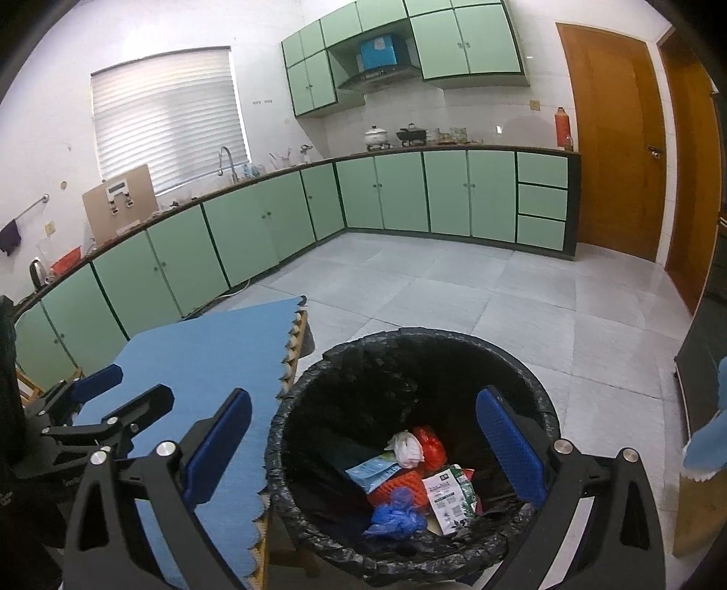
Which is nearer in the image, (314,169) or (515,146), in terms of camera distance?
(515,146)

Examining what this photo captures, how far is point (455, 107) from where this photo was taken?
197.2 cm

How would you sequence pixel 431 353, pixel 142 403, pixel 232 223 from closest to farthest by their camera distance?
pixel 142 403
pixel 431 353
pixel 232 223

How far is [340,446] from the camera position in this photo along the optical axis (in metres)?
0.41

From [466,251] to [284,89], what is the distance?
262.5cm

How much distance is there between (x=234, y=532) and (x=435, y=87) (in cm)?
301.1

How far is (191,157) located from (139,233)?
1008mm

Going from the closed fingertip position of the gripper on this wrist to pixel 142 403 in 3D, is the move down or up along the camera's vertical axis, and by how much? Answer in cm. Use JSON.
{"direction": "down", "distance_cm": 1.9}

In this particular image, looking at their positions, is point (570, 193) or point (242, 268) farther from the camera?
point (242, 268)

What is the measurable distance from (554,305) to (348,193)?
2094mm

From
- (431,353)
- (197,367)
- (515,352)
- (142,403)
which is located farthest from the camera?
(515,352)

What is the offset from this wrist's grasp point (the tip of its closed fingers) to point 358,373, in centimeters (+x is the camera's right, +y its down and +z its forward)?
(-1.0, 5.9, 27.8)

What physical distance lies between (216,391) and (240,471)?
0.17 m

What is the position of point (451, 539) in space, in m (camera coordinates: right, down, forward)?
(0.122, 0.324, 0.277)

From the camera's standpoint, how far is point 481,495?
341 millimetres

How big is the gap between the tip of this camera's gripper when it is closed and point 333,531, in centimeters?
21.8

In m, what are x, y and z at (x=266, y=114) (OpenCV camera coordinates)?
(-1.022, -2.029, 2.264)

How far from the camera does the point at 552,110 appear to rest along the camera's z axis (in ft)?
4.80

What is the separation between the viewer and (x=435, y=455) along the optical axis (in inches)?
16.94

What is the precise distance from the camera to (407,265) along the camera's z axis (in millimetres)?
1903

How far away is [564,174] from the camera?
1.35 m

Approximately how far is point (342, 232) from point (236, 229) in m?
1.25

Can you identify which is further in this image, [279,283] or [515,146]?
[279,283]

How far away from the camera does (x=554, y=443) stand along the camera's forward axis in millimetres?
67

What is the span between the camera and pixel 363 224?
2674mm

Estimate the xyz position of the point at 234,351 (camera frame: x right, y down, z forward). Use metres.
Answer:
(-0.249, 0.081, 0.492)

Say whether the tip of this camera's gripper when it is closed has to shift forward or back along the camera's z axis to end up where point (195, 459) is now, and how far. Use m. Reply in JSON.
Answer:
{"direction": "back", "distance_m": 0.062}
